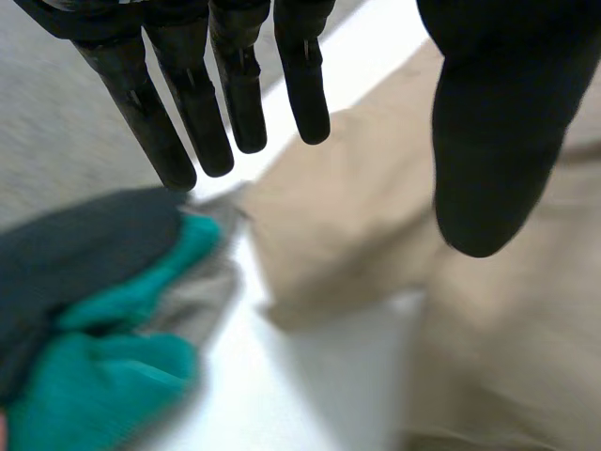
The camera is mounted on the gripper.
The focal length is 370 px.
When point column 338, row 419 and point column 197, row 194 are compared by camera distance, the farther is point column 197, row 194.
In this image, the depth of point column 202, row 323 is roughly 305 millimeters.
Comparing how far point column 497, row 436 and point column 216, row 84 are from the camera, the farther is point column 216, row 84.
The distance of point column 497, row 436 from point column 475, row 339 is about 45 millimeters.
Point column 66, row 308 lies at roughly 283 millimeters from the camera.
